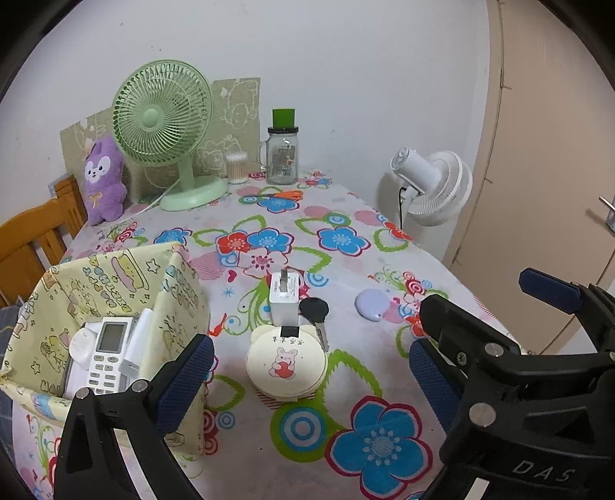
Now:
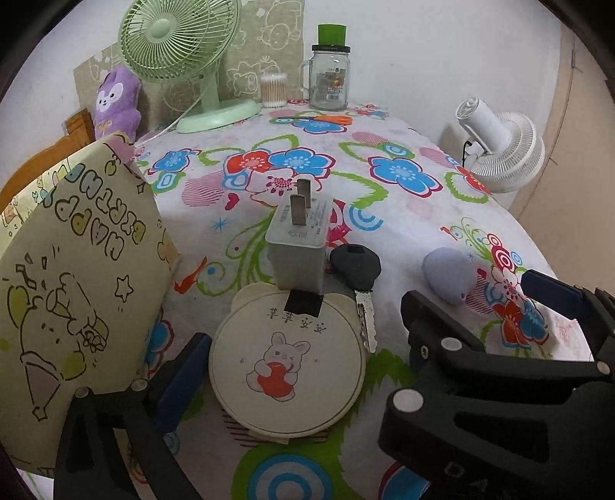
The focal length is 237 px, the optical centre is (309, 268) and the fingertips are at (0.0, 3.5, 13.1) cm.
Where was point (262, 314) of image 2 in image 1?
[269, 340]
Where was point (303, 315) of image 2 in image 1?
[291, 337]
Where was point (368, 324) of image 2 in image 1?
[324, 338]
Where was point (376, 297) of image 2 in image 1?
[327, 325]
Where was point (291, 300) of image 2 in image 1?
[282, 331]
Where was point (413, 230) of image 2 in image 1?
[348, 282]
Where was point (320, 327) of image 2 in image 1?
[300, 342]
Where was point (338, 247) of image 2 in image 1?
[303, 300]
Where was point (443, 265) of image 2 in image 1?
[368, 300]
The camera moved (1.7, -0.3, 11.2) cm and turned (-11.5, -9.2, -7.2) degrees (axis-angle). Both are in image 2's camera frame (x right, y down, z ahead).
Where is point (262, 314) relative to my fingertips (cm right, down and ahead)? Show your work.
In image 1: (269, 340)
Lens distortion: small
Without the rotation = (269, 340) rotated by (11.5, 9.2, 7.2) degrees = (303, 287)
Disparity in x = 303 - 262 = 41 px
Pixels from centre = 303 - 309 = -6 px
Depth = (focal length * move right - pixels from centre * move ahead) / disparity = (237 * 1.7 - (-6) * 11.2) / 41 = (402.9 - (-67.2)) / 41 = 470.1 / 41 = 11.5 cm
Right of the camera = (x - centre x) * depth / focal length = (262 - 309) * 11.5 / 237 = -2.3 cm
Down from the camera = (y - centre y) * depth / focal length = (314 - 268) * 11.5 / 237 = 2.2 cm
From the fingertips = (right, down, depth) - fingertips = (-2.3, 2.2, 11.5) - (0.0, 3.5, 13.1) = (-2.3, -1.3, -1.6) cm
Between the fingers? maybe
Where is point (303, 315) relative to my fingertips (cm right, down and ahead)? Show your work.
In image 1: (291, 337)
Lens distortion: too large to triangulate
Depth ~ 11.6 cm
Right of the camera = (x - centre x) * depth / focal length = (303 - 309) * 11.6 / 237 = -0.3 cm
Down from the camera = (y - centre y) * depth / focal length = (315 - 268) * 11.6 / 237 = 2.3 cm
From the fingertips = (right, down, depth) - fingertips = (-0.3, 2.3, 11.6) - (0.0, 3.5, 13.1) = (-0.3, -1.2, -1.5) cm
Between the fingers? maybe
